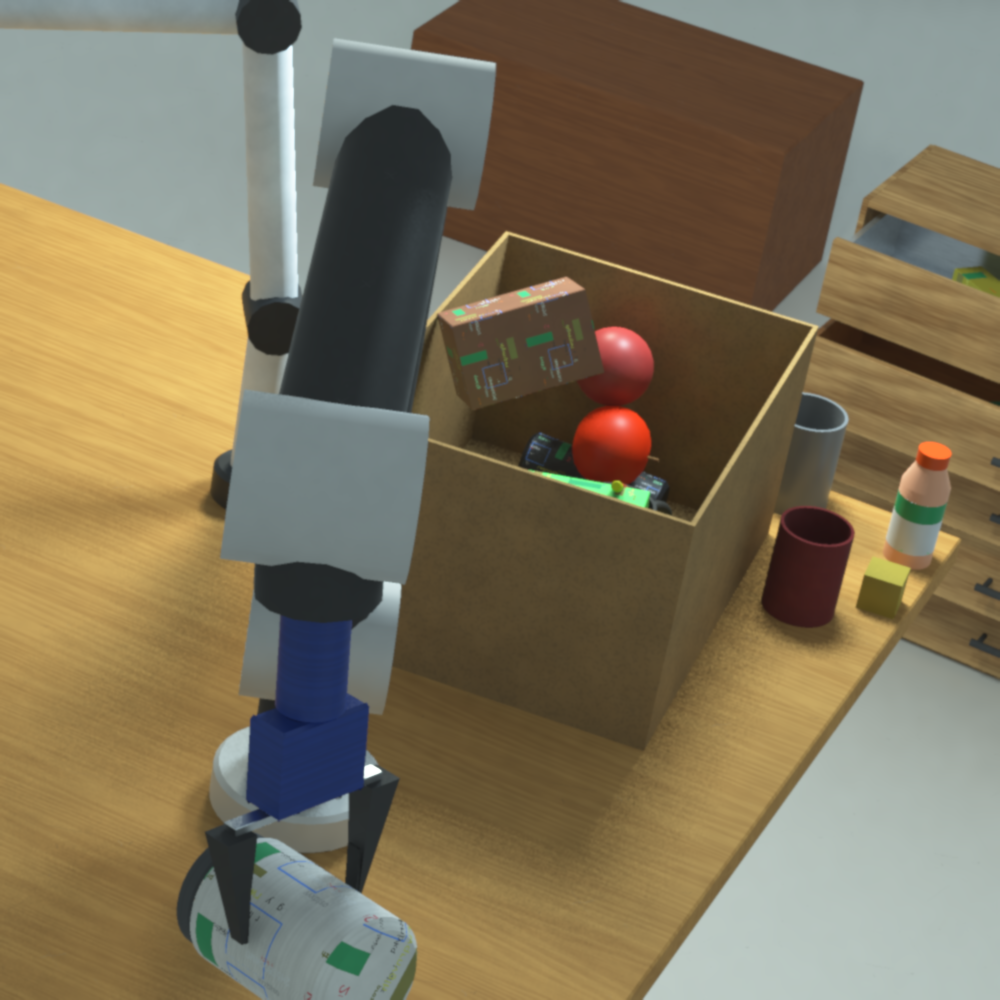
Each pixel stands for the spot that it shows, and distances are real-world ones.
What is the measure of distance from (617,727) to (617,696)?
30 millimetres

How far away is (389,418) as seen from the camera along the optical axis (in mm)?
1849

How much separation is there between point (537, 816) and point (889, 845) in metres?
1.572

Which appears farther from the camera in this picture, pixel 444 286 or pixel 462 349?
pixel 444 286

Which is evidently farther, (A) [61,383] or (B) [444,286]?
(B) [444,286]

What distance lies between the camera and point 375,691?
2.367 m

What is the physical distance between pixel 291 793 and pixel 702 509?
27.39 inches

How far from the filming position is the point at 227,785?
243.0 cm

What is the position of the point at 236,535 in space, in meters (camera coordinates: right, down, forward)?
(-0.152, 0.020, 1.829)

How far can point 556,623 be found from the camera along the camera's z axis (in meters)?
2.592

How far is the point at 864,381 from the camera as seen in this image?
4.105 metres

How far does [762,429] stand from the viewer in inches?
106.42

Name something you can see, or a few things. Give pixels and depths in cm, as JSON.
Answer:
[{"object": "bottle", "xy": [919, 508], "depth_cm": 290.6}, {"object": "box", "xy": [520, 343], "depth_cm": 270.0}]

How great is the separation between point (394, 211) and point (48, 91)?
3619 mm

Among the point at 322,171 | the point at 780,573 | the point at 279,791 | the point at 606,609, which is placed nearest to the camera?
the point at 279,791

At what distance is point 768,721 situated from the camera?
268.7 cm

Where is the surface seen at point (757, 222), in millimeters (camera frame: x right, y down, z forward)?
(406, -438, 5017)

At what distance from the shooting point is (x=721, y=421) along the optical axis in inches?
114.68
